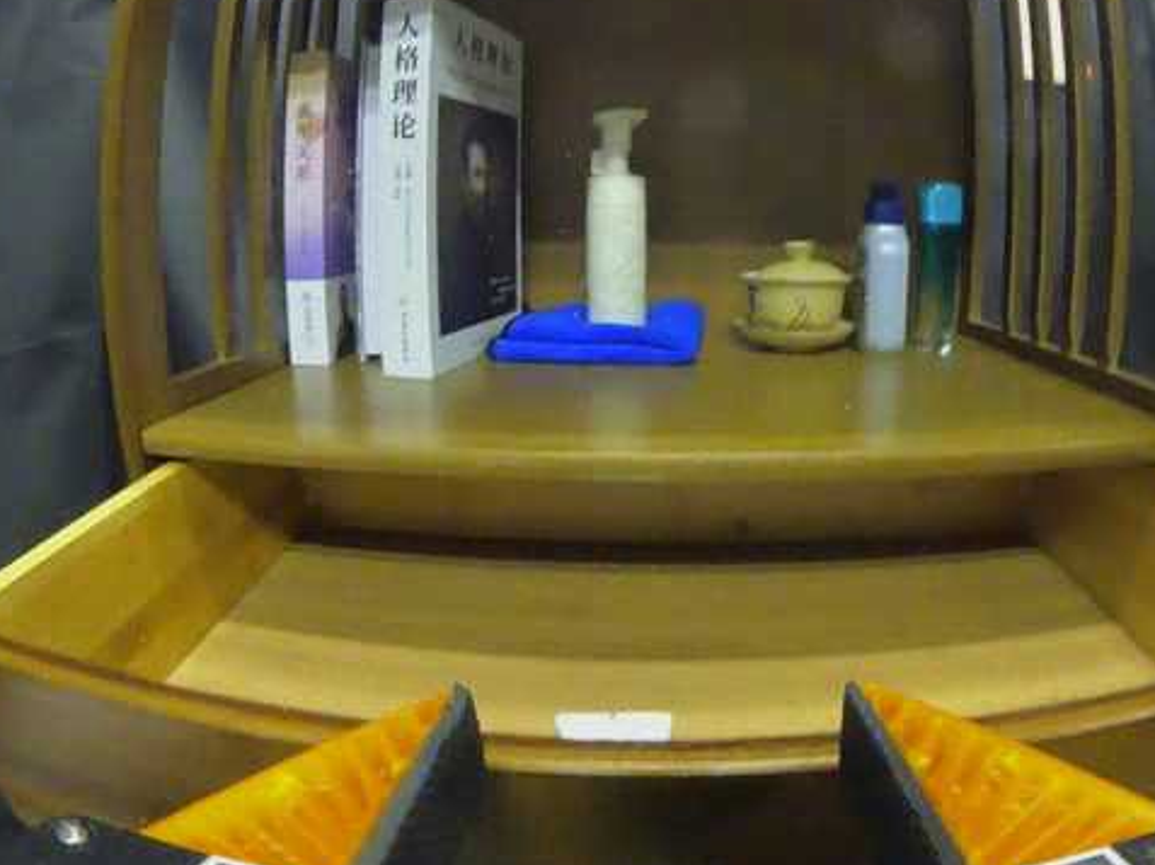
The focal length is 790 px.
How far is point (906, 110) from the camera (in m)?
0.654
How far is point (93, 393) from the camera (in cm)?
82.9
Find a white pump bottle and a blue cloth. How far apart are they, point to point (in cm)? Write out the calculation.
White pump bottle: at (616, 190), depth ≈ 56.7 cm
Blue cloth: at (550, 335), depth ≈ 54.3 cm
Difference in the image plane ≈ 13.1 cm
Depth difference = 56.7 − 54.3 = 2.4 cm
Straight-line distance = √(difference in the image plane² + depth difference²) = √(13.1² + 2.4²) = 13.3 cm
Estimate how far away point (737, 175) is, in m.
0.670
